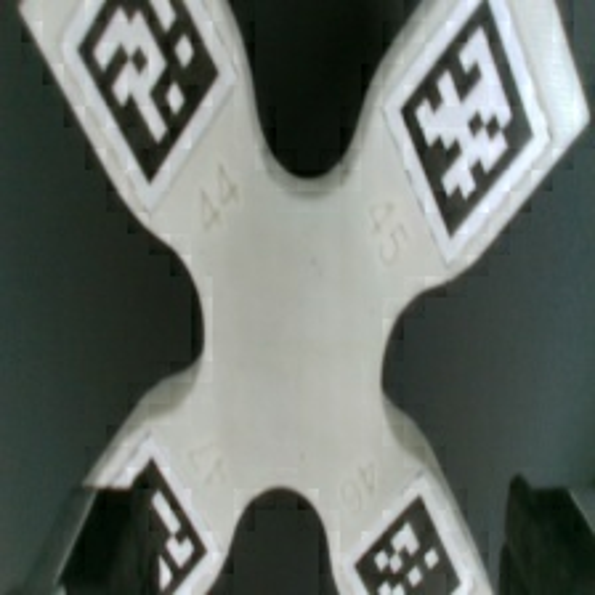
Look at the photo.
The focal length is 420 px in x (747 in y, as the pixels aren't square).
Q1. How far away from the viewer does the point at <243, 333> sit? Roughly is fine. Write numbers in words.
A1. ninety-four millimetres

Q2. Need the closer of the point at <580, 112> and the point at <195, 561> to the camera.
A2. the point at <580, 112>

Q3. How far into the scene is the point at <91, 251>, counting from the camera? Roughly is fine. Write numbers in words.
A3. one hundred twenty-eight millimetres

